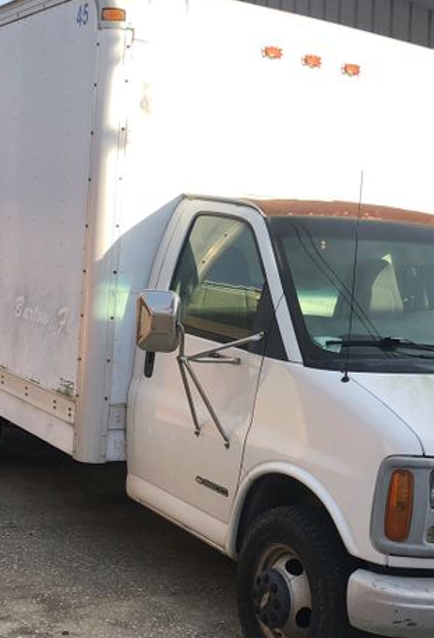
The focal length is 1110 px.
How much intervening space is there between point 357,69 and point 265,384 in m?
2.40

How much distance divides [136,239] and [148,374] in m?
0.70

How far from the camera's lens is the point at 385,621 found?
402 cm

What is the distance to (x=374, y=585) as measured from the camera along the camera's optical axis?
4.05 meters

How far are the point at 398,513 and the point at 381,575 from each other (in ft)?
0.87

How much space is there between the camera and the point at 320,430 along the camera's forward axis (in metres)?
4.43

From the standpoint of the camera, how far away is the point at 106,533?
6913 mm

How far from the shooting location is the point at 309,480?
443cm

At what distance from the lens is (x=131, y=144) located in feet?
18.9

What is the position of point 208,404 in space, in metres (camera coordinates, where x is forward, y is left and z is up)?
(5.14, 0.04, -0.39)

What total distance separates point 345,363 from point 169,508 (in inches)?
56.1

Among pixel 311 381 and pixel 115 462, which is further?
pixel 115 462

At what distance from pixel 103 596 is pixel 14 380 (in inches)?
64.3

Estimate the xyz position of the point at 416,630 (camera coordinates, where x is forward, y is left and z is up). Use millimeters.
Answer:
(4019, -741, -1152)

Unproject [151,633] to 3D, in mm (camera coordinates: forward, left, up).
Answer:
(5144, 312, -1481)

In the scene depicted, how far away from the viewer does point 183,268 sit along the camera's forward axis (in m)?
5.61

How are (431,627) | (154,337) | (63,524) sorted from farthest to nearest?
(63,524)
(154,337)
(431,627)

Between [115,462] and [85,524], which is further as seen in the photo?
[85,524]

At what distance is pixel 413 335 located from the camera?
4.92 metres

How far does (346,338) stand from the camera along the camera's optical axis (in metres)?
4.77

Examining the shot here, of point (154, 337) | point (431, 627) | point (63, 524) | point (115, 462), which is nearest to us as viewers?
point (431, 627)

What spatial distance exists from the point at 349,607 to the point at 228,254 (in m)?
1.94
